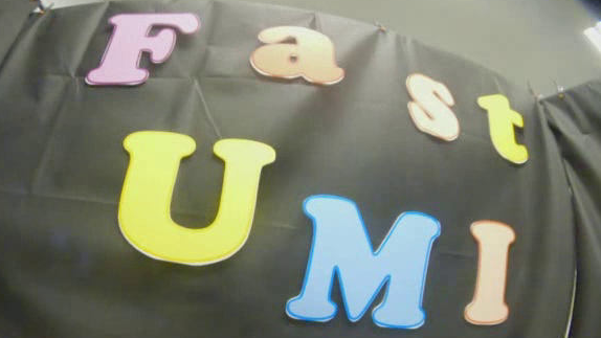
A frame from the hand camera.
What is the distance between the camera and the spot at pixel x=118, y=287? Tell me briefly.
The spot at pixel x=118, y=287 lies at roughly 0.605 m from the camera.
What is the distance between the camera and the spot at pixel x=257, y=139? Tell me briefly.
The spot at pixel x=257, y=139 lies at roughly 0.823 m from the camera.
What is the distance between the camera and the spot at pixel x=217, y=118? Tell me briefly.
The spot at pixel x=217, y=118 lies at roughly 0.829 m from the camera.
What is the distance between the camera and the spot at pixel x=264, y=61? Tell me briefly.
The spot at pixel x=264, y=61 lies at roughly 0.927 m from the camera.
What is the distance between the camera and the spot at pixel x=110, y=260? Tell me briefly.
The spot at pixel x=110, y=260 lies at roughly 0.622 m from the camera.
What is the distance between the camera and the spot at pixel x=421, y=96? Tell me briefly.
The spot at pixel x=421, y=96 lies at roughly 0.994 m from the camera.
